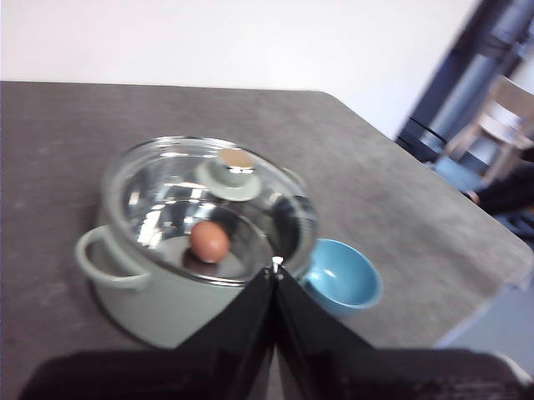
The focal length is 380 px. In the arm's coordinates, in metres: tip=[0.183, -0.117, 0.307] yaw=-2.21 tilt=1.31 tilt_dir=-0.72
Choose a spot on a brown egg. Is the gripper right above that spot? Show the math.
Brown egg: at (209, 242)
Spot straight below the gripper: below the picture
Offset right in the picture ≈ -0.011 m
Offset up in the picture ≈ 0.239 m
Picture right, in the arm's axes = (cos(yaw), sin(yaw)) = (cos(-2.21), sin(-2.21)) = (-0.597, -0.803)
Picture up, in the arm's axes = (-sin(yaw), cos(yaw)) = (0.803, -0.597)
Move = offset right × picture right + offset up × picture up = -0.011 × (-0.597, -0.803) + 0.239 × (0.803, -0.597) = (0.198, -0.134) m
Target = tip + move = (0.183, -0.117) + (0.198, -0.134) = (0.381, -0.251) m
Length of the move = √(0.198² + (-0.134)²) = 0.239 m
Lined up (within 0.02 m)? 0.239 ≥ 0.02, so no
